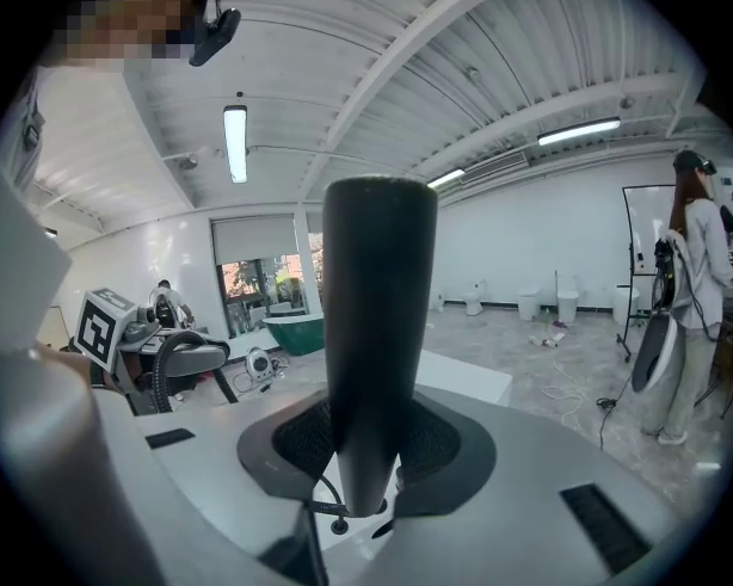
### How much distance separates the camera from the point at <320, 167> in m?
2.2 meters

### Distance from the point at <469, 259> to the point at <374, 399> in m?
4.4 meters

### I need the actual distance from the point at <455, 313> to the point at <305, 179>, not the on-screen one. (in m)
3.9 meters

